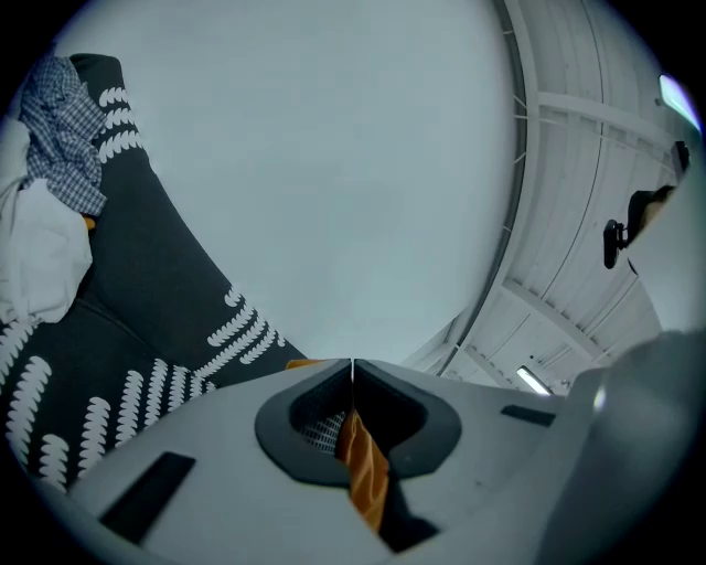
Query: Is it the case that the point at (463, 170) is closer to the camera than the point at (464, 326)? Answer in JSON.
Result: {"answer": true}
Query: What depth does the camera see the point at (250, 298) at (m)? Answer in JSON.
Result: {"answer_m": 0.480}
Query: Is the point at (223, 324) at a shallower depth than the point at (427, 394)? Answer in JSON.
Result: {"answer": false}
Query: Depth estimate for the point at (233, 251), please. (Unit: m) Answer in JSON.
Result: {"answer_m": 0.390}
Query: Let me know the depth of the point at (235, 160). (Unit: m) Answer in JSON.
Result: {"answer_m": 0.289}
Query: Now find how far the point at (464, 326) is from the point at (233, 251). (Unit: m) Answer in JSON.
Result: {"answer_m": 3.091}
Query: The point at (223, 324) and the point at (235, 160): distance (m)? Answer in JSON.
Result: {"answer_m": 0.418}
